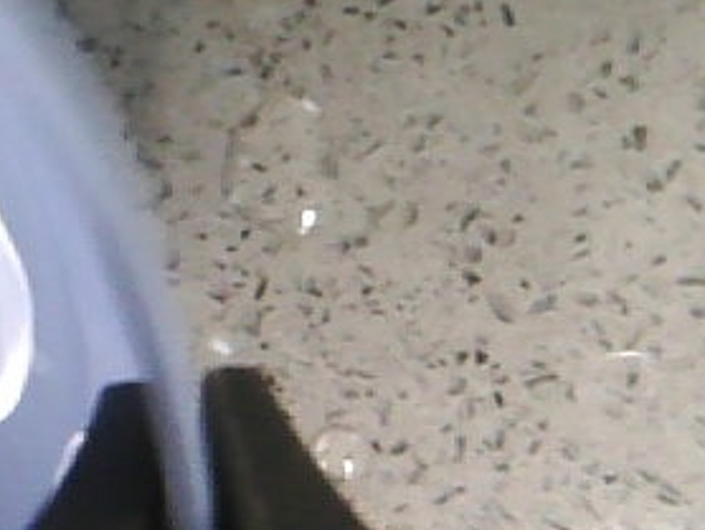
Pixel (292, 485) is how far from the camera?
roughly 94mm
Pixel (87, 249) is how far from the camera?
roughly 161mm
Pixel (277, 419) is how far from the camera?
roughly 105mm
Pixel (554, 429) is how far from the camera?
roughly 177mm
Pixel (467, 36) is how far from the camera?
roughly 167mm
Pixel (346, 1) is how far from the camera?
roughly 166mm
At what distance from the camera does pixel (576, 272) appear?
roughly 174mm
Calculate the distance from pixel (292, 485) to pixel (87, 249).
roughly 75mm
